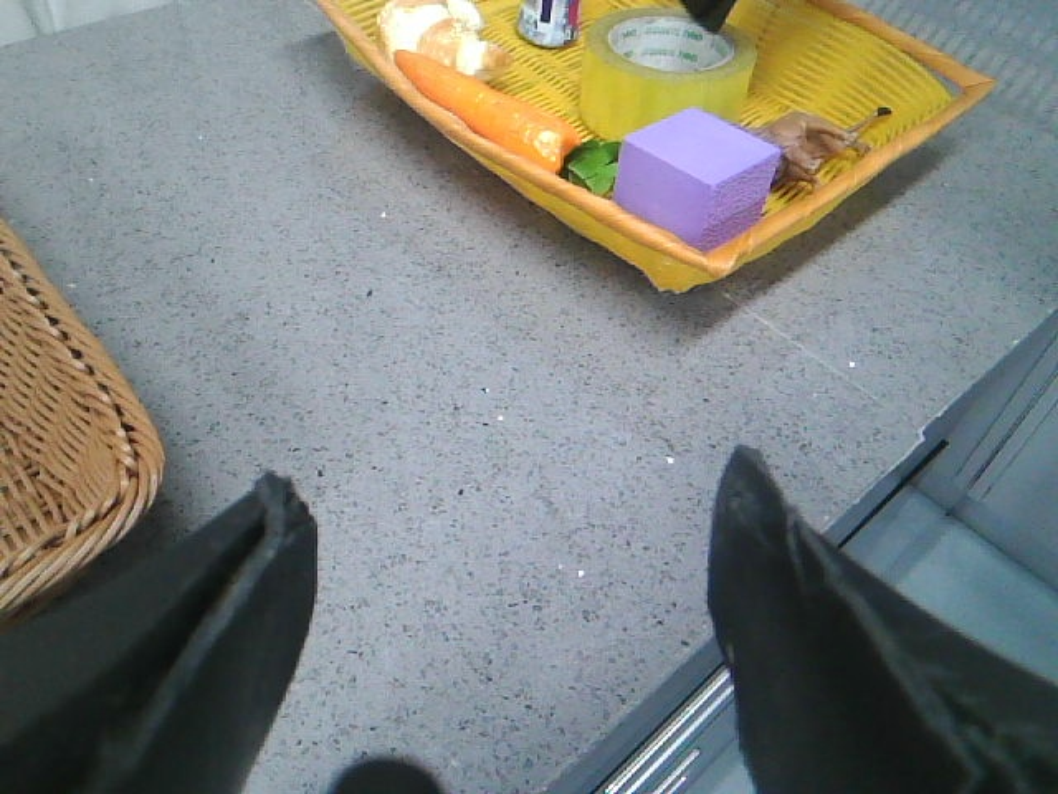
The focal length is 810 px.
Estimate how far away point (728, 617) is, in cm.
10.6
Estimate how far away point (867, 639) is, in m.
0.077
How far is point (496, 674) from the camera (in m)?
0.298
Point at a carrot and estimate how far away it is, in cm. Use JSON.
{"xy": [526, 131], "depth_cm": 47.2}
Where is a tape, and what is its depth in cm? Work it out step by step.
Position in the image: (645, 83)
Edge pixels: (582, 73), (751, 73)
Size in the image = 751 - 582 = 169 px
Actual size ≈ 10.5 cm
Distance = focal length * actual size / size in the image = 810 * 10.5 / 169 = 50.3 cm
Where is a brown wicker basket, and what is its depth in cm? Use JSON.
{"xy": [83, 459], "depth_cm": 31.1}
